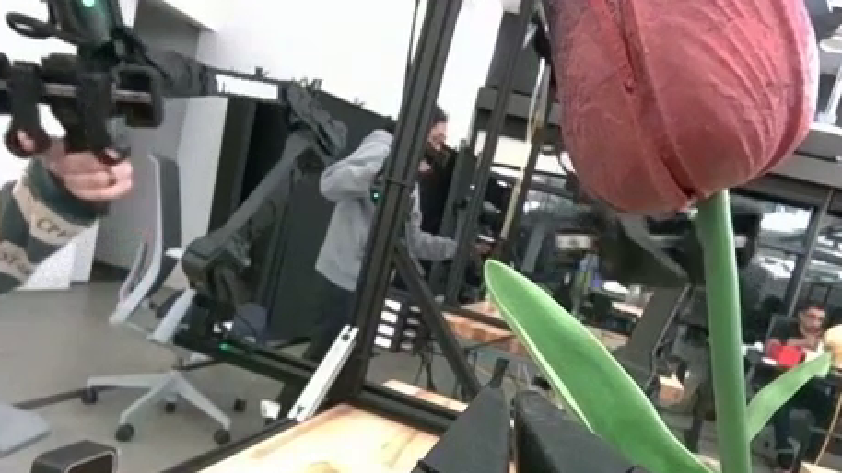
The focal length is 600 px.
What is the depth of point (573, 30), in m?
0.085
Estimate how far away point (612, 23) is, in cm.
7.9
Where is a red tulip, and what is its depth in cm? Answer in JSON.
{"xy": [684, 65], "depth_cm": 7.5}
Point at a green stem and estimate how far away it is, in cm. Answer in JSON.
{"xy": [713, 221], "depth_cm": 9.4}
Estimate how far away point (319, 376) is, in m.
0.763
